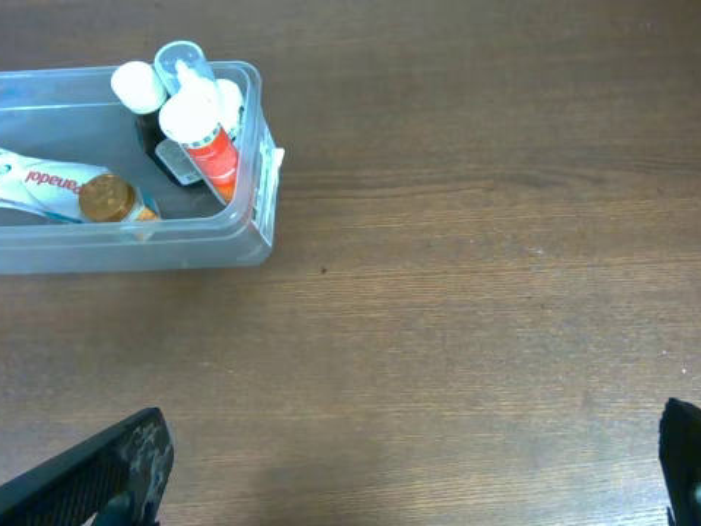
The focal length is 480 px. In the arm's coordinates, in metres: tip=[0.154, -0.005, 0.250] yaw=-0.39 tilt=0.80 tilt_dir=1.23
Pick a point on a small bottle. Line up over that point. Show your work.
Small bottle: pixel (139, 88)
Where the gripper would land: (413, 443)
Error right in the image ≈ -0.184 m
Error up in the image ≈ 0.222 m
Image right, in the arm's axes = (cos(yaw), sin(yaw)) = (cos(-0.39), sin(-0.39)) = (0.925, -0.380)
Image up, in the arm's axes = (-sin(yaw), cos(yaw)) = (0.380, 0.925)
Move = error right · image right + error up · image up = -0.184 · (0.925, -0.380) + 0.222 · (0.380, 0.925) = (-0.086, 0.275) m
Goal = tip + move = (0.154, -0.005) + (-0.086, 0.275) = (0.068, 0.270) m
Distance to move = √((-0.086)² + 0.275²) = 0.288 m
Lined up already (within 0.02 m)? 0.288 ≥ 0.02, so no
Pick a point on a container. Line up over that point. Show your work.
Container: pixel (47, 114)
Where the gripper would land: (413, 443)
Error right in the image ≈ -0.298 m
Error up in the image ≈ 0.245 m
Image right, in the arm's axes = (cos(yaw), sin(yaw)) = (cos(-0.39), sin(-0.39)) = (0.925, -0.380)
Image up, in the arm's axes = (-sin(yaw), cos(yaw)) = (0.380, 0.925)
Move = error right · image right + error up · image up = -0.298 · (0.925, -0.380) + 0.245 · (0.380, 0.925) = (-0.183, 0.340) m
Goal = tip + move = (0.154, -0.005) + (-0.183, 0.340) = (-0.029, 0.335) m
Distance to move = √((-0.183)² + 0.340²) = 0.386 m
Lined up already (within 0.02 m)? 0.386 ≥ 0.02, so no
